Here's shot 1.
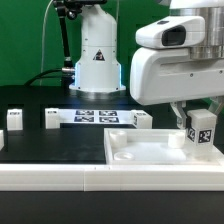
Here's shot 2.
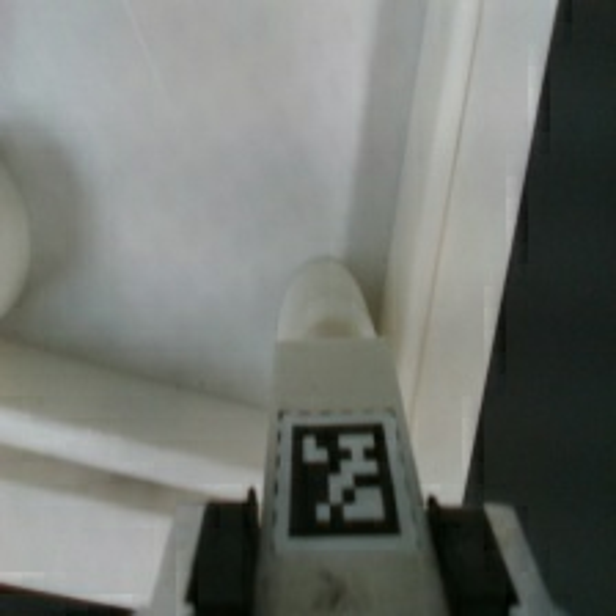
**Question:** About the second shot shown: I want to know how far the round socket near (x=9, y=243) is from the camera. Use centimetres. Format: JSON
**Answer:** {"result_cm": 13}

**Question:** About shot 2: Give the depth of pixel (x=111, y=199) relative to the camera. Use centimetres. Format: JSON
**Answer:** {"result_cm": 14}

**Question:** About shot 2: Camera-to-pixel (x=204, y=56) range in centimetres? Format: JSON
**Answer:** {"result_cm": 14}

